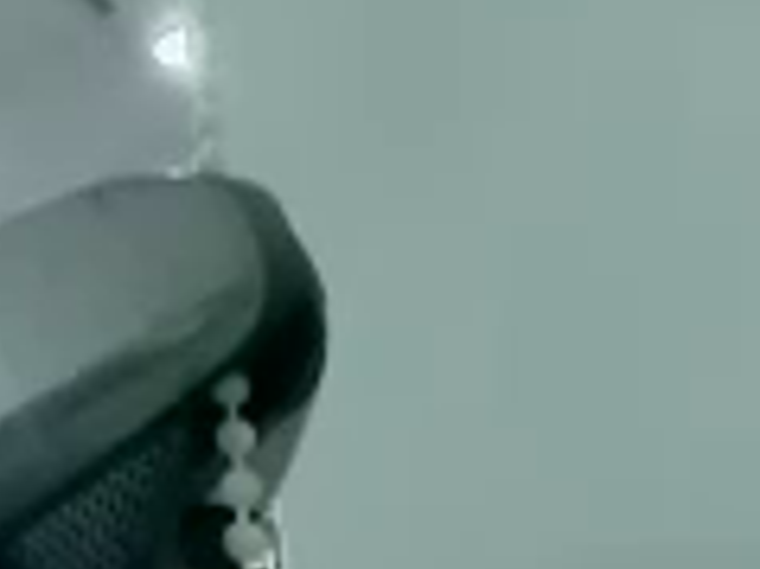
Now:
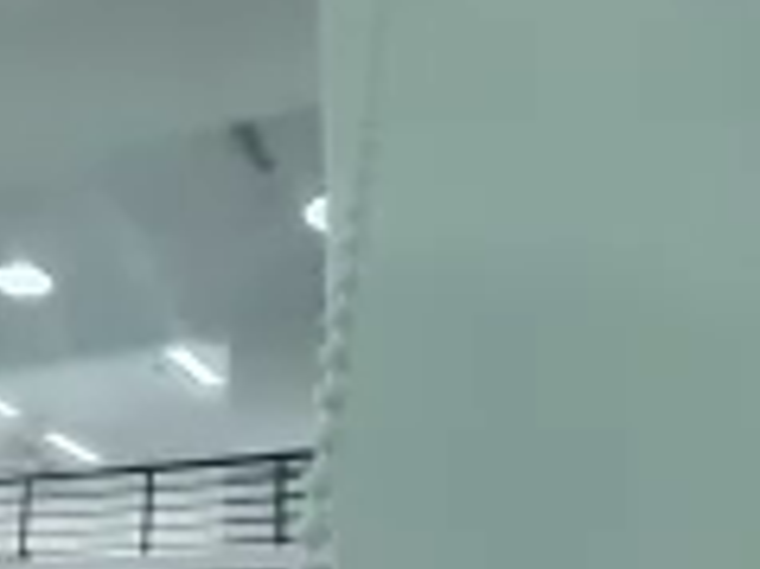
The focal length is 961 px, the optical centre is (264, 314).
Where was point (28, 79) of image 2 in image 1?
out of view
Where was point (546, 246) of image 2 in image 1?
out of view
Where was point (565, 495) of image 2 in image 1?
out of view
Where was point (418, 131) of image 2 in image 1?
out of view
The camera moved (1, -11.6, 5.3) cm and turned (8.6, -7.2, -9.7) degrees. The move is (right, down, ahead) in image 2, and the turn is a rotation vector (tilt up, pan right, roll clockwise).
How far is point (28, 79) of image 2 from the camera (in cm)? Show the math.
In image 1: out of view, so can't triangulate
Depth: about 199.1 cm
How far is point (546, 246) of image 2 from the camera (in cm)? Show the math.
In image 1: out of view, so can't triangulate
Depth: about 27.2 cm
